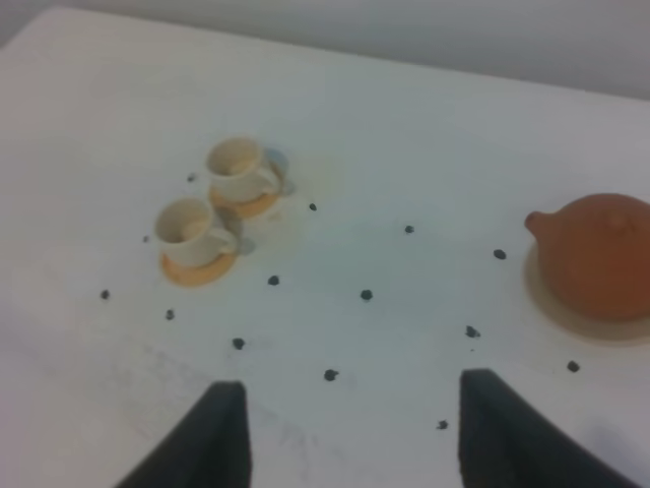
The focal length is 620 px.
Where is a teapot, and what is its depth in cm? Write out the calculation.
Pixel: (604, 254)
Endpoints: (587, 196), (587, 316)
Span in the image = 316 - 196 = 120 px
True span ≈ 8.1 cm
Distance from the camera = focal length × true span / span in the image = 620 × 8.1 / 120 = 41.9 cm
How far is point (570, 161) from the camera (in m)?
0.526
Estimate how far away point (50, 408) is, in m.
0.500
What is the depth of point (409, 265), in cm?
50.1
